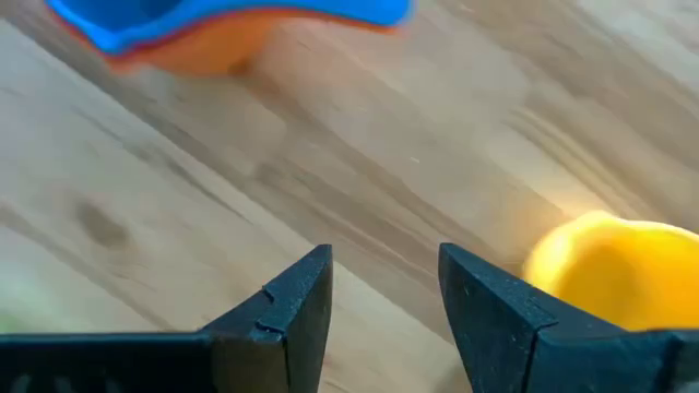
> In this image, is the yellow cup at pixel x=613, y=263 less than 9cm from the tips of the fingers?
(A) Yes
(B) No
B
